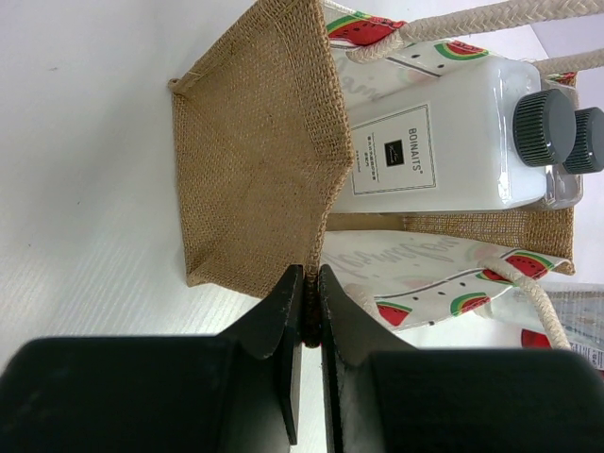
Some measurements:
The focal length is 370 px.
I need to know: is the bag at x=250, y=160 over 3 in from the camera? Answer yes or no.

Yes

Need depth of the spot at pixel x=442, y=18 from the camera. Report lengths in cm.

13.7

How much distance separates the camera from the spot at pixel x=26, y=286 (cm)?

20.3

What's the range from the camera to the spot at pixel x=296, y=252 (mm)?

155

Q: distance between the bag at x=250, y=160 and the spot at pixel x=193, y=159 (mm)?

62

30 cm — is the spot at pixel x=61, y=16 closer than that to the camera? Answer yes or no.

Yes

